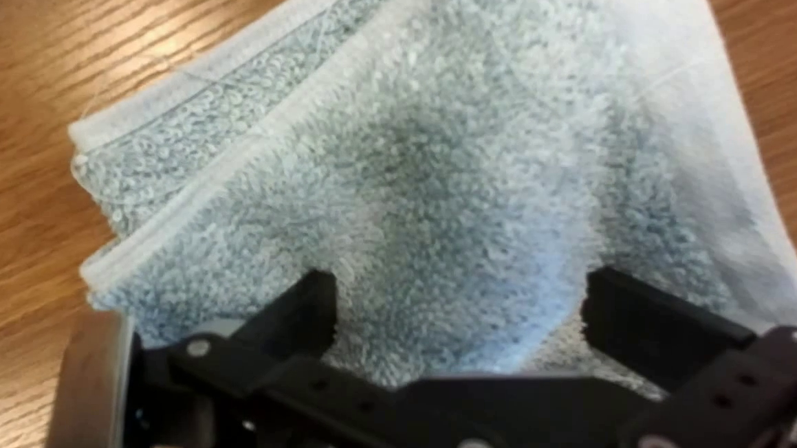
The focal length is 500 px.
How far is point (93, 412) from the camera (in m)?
0.084
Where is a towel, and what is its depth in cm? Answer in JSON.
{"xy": [404, 164], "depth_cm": 14.4}
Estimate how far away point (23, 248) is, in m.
0.155
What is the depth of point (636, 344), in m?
0.132
